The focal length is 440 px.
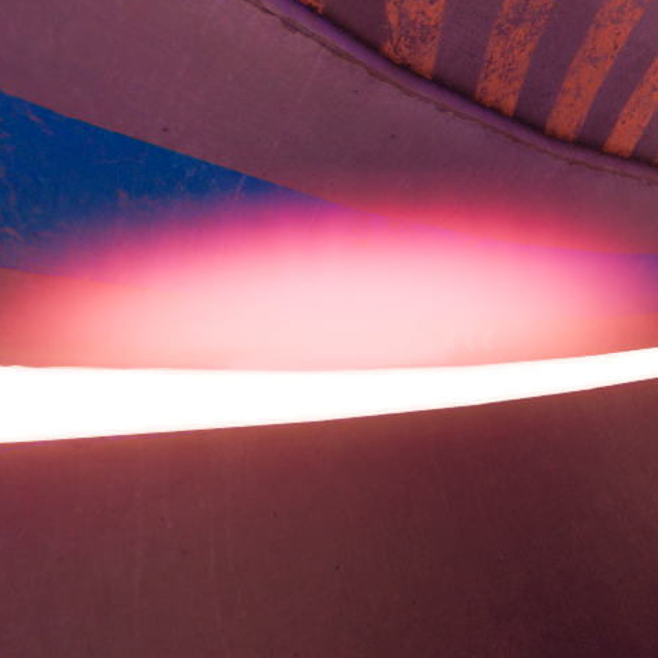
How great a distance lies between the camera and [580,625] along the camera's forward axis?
7264 mm

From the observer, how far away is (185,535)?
468 cm

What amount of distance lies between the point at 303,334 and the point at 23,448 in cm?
365

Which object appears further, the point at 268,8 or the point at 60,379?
the point at 60,379

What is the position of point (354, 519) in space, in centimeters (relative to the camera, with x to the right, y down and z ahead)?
(37, 275, 608)

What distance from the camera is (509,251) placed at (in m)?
8.75

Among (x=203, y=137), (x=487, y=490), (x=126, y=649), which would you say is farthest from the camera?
(x=487, y=490)

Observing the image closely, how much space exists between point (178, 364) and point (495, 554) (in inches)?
236

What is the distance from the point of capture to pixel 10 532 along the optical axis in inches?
150

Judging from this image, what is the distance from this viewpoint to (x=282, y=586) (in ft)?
16.5

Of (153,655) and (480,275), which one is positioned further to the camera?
(480,275)

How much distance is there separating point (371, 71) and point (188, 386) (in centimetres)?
450

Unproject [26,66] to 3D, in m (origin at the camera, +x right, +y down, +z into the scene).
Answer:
(-2.62, -2.25, 3.95)

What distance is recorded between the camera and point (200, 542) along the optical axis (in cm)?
473

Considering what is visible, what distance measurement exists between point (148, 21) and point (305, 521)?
5.68 meters

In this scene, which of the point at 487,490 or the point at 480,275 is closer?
the point at 487,490

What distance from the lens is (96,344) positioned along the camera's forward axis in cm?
474

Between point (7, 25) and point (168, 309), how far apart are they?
2.80 meters

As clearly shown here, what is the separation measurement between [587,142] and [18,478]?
1010 cm

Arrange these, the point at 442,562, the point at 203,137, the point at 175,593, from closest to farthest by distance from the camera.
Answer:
the point at 175,593, the point at 203,137, the point at 442,562

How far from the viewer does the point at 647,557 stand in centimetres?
869

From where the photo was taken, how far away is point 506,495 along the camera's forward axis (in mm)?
7850

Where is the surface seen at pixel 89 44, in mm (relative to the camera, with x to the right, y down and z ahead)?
(-2130, -2498, 4075)
